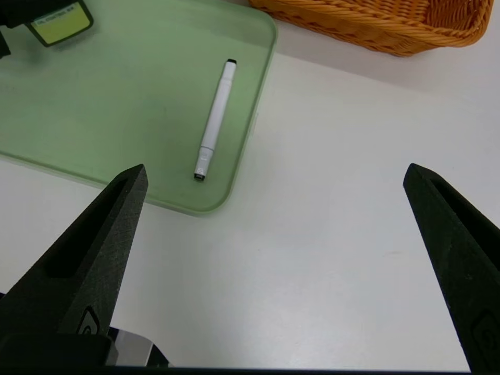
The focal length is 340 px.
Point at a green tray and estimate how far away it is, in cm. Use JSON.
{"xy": [88, 107], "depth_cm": 40.9}
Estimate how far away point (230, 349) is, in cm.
36.4
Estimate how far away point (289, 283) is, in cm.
37.8
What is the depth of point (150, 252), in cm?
38.1
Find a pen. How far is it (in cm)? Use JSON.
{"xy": [209, 141], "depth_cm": 39.0}
